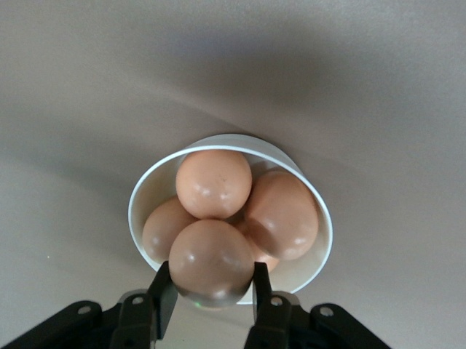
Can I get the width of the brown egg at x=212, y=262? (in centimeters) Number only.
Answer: 4.2
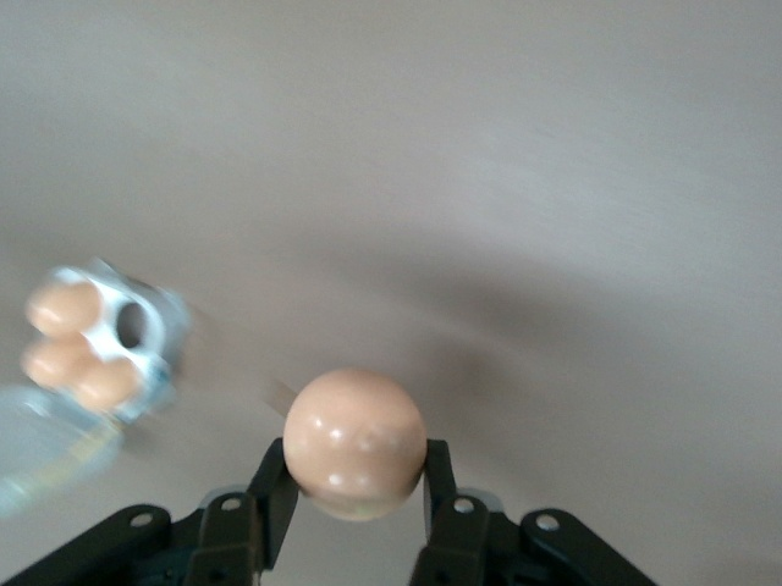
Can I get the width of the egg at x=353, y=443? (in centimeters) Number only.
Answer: 4.2
